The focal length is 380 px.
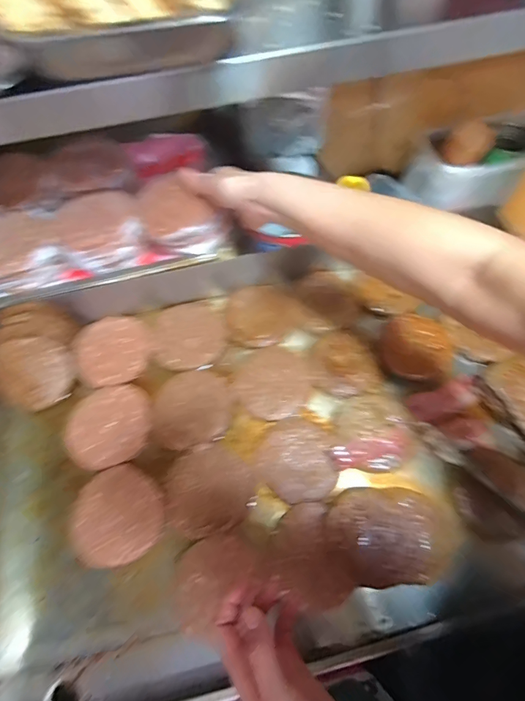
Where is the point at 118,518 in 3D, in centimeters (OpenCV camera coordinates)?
(-16.7, 19.4, 44.1)

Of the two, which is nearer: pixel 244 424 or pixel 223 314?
pixel 244 424

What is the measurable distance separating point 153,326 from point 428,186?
2.067 ft

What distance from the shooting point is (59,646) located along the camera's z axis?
1.326 feet

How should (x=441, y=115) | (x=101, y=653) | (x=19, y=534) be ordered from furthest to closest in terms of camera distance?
(x=441, y=115) → (x=19, y=534) → (x=101, y=653)

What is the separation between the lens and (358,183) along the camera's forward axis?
46.9cm

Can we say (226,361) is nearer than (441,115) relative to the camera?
Yes

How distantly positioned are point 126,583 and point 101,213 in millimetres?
443

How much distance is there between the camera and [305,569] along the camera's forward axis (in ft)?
1.367

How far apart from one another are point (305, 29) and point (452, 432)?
18.23 inches

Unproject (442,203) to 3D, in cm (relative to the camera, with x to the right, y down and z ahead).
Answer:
(37.2, -30.5, 79.1)

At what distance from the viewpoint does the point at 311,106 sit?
0.597 metres

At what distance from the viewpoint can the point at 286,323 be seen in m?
0.541

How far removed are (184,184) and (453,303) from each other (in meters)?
0.330

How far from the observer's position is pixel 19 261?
0.459 m

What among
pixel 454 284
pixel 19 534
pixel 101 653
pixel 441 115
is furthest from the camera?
pixel 441 115

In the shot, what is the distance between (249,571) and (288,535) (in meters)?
0.057

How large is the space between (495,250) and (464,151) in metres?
0.575

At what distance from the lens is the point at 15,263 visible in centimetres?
45.8

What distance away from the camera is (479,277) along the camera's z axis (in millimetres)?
281

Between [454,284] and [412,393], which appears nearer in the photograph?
[454,284]

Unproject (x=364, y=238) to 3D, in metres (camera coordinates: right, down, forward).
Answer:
(0.089, -0.097, 0.330)

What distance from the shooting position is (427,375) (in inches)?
20.02
